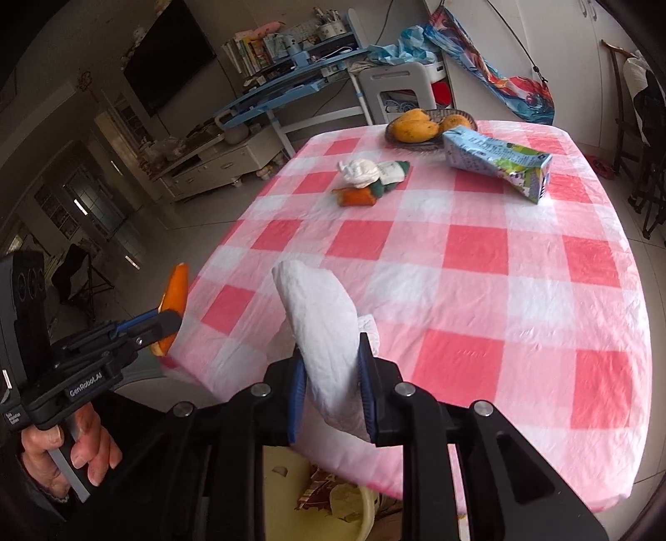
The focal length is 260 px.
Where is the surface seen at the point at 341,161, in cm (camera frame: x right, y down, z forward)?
(1.3, -18.4, 37.0)

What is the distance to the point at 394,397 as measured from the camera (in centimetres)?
7.5

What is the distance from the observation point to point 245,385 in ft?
0.612

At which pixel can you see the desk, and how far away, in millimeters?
(479, 291), 165 millimeters

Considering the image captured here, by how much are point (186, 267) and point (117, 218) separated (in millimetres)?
5073

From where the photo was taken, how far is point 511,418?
0.104 metres

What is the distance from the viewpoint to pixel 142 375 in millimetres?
388

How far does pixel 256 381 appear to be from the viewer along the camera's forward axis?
0.608 feet

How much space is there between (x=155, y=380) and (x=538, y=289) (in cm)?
62.8

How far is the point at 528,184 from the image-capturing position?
17.5 cm

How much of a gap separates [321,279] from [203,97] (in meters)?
2.233

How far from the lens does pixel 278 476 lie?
357 mm

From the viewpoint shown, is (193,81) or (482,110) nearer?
(482,110)

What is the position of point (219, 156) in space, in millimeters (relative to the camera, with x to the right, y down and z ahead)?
(-776, -841, 1479)

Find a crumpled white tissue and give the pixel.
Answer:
(323, 325)

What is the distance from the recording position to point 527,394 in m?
0.108

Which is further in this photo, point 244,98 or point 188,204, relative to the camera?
point 188,204

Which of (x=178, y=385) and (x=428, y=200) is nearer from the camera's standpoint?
(x=428, y=200)

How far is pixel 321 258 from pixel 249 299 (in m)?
0.083
